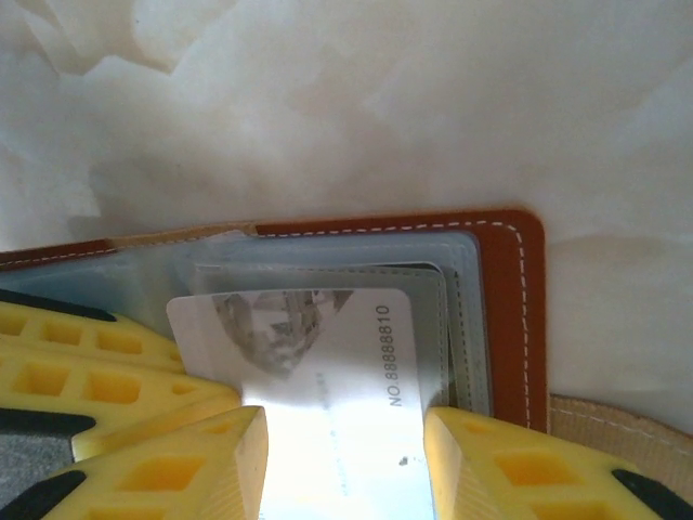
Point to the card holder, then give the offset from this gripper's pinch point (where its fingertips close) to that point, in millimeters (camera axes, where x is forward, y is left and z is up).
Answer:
(509,314), offset (-12, -30, 26)

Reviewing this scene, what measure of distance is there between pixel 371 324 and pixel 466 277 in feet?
0.069

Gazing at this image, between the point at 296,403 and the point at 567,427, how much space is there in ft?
0.194

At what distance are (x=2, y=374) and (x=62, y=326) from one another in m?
0.023

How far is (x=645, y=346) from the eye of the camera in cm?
7.6

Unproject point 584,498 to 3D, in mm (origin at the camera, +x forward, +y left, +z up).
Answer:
(57, -32, -31)

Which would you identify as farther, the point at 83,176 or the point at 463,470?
the point at 83,176

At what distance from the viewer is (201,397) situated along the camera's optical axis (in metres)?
0.094

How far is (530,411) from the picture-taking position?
3.42 inches

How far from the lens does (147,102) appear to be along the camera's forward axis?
95 mm

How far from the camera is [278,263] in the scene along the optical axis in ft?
0.293

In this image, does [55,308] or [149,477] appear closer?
[149,477]

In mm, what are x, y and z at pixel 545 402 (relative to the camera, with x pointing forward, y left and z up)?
(85, -40, -28)

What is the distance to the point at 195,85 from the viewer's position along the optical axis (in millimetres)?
88

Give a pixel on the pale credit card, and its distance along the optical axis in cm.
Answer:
(325, 347), 9.2 cm

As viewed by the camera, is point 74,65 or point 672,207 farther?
point 74,65

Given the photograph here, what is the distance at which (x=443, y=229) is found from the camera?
0.079m

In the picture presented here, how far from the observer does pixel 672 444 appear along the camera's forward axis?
8.2 cm

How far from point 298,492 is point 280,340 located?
0.050 meters
